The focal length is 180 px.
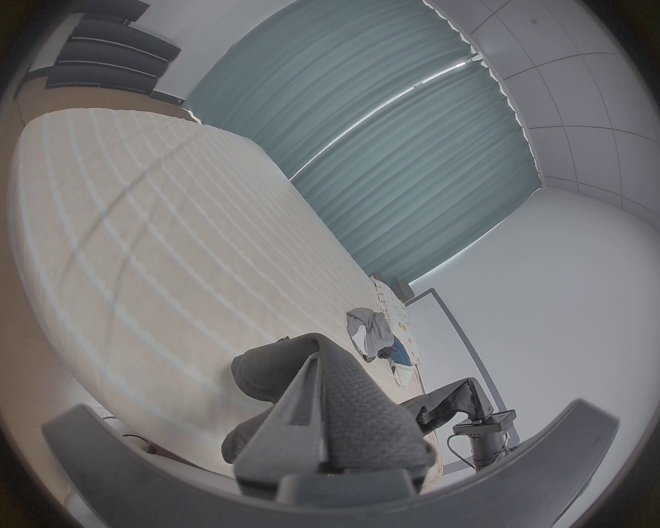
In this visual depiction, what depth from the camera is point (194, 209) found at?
37.4 centimetres

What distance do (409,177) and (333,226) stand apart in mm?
882

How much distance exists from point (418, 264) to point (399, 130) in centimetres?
139.6

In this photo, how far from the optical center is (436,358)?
42.86 inches

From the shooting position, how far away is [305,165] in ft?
5.049

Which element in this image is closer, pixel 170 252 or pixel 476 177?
pixel 170 252

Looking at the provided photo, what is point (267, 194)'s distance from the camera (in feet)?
2.649

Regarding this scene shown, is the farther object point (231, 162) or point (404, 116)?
point (404, 116)

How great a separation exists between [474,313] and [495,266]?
1.764 ft

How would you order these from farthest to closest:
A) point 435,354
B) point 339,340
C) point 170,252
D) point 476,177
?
point 476,177
point 435,354
point 339,340
point 170,252

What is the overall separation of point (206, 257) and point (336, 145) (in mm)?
1557

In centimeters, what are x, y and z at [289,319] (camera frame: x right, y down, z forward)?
(-10.9, 15.0, 46.4)

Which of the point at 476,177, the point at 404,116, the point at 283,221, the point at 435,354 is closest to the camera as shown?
the point at 283,221

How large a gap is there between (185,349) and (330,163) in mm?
1696

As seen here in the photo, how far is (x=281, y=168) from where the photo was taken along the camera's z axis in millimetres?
1560

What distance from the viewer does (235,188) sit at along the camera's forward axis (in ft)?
1.939

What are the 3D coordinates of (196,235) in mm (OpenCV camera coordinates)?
(-303, -64, 347)

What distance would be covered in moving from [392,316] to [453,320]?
0.550 m

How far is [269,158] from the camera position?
122.7cm

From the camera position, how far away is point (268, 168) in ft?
3.446

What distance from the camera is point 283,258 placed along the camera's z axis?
2.008 feet

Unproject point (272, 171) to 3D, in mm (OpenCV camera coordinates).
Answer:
(-383, -612, 1076)
